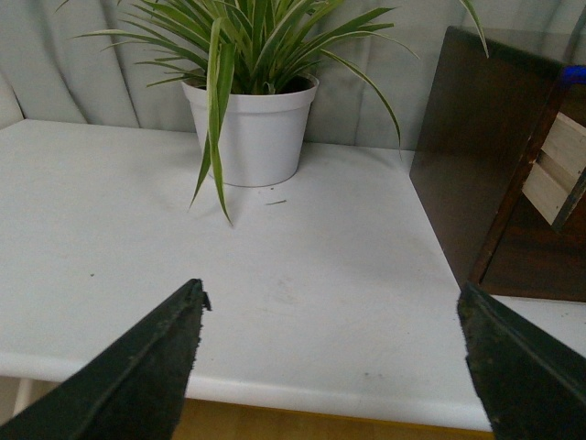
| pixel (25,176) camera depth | 51.8 centimeters |
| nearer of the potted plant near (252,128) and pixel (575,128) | pixel (575,128) |
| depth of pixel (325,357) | 28.8 centimeters |
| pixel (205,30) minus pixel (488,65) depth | 8.0 centimeters |
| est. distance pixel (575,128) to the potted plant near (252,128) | 32.1 centimeters |
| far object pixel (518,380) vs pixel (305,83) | pixel (305,83) |
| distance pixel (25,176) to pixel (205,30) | 33.7 centimeters |
